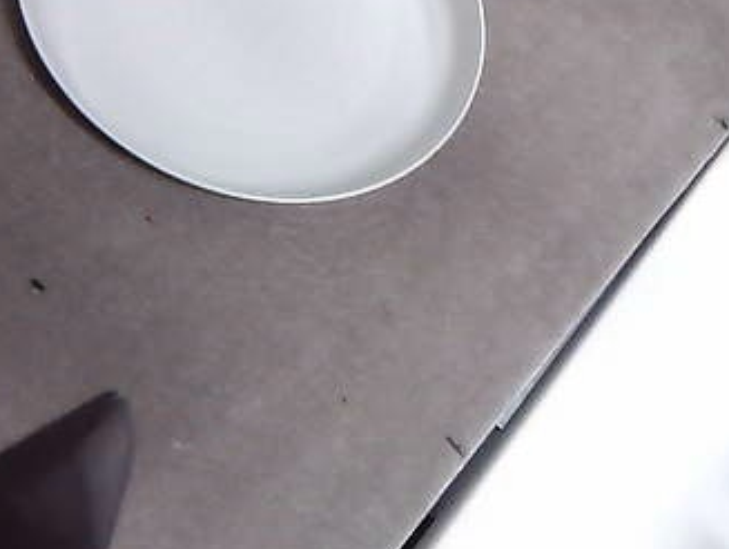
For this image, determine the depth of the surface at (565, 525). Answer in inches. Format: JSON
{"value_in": 15.7}
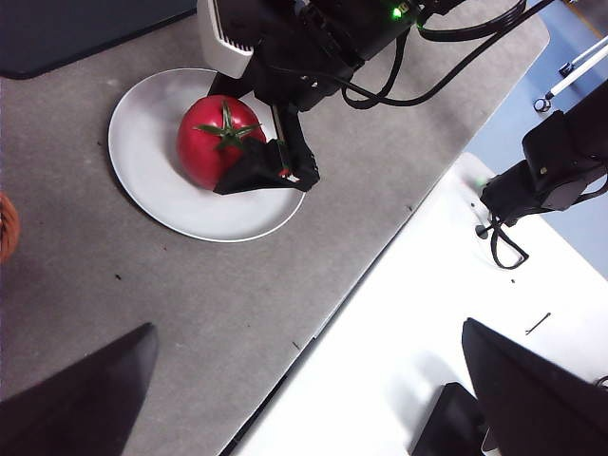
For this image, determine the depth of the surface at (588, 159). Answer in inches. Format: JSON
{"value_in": 17.0}
